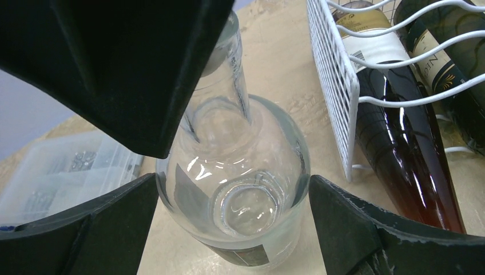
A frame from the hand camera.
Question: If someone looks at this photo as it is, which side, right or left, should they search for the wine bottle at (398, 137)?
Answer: right

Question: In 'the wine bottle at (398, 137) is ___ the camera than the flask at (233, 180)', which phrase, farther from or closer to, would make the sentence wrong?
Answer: closer to

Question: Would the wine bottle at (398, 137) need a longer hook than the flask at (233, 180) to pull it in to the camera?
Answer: yes

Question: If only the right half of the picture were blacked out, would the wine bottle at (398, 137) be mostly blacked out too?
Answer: yes

